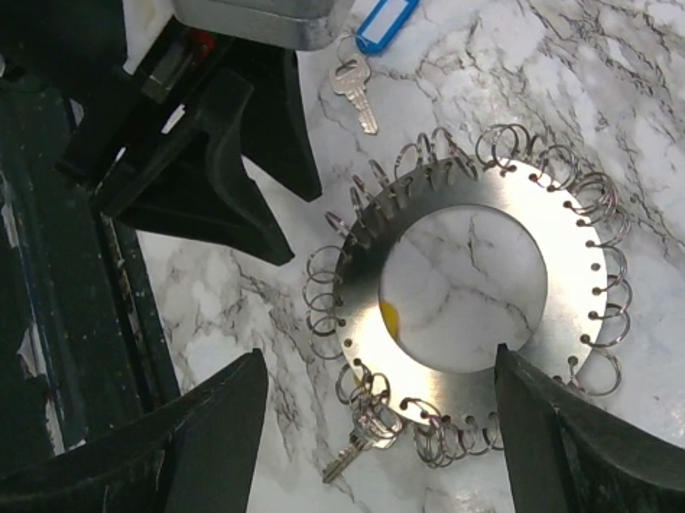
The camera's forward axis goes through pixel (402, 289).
> the fingertips are the origin. camera axes are x right, y down, z forward. where is the small key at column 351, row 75, in cm?
[-2.4, -14.4, 18.1]
> Could you estimate how far the blue tag is from the gripper's fingertips in each direction? Please give signed x, y, z in cm, where the axes are x right, y down, z forward.
[0.5, -18.6, 17.7]
